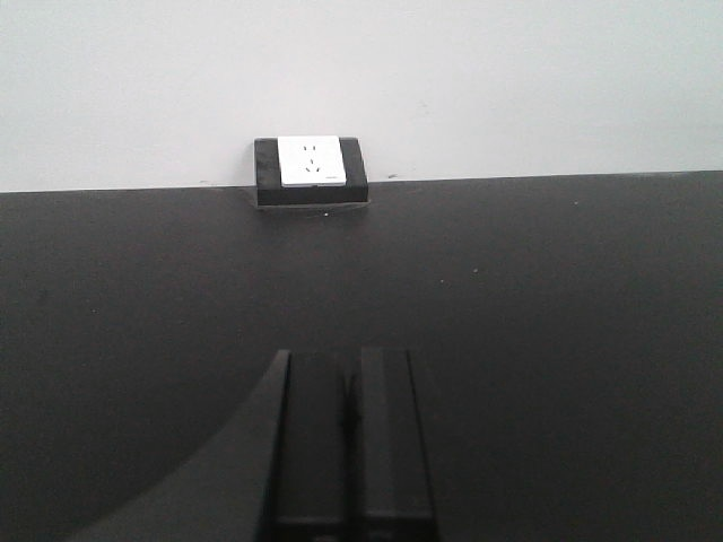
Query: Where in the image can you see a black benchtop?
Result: (566, 294)
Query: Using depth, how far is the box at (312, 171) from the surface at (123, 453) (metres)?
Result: 0.476
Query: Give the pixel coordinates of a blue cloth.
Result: not visible
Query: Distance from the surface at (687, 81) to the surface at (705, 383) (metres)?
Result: 0.623
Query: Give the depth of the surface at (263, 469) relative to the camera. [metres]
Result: 0.079
